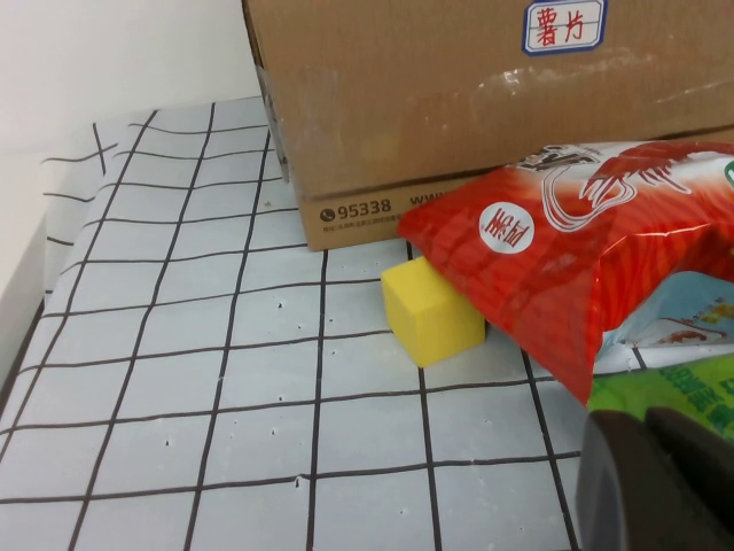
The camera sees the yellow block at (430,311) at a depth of 0.31m.
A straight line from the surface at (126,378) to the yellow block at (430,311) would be 0.16m long.
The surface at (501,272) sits 0.27m from the camera.
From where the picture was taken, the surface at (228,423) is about 0.33m away.
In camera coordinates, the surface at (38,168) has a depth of 0.58m.
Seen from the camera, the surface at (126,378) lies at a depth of 0.36m.
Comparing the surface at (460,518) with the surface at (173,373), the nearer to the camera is the surface at (460,518).
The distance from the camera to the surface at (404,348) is 0.35m.
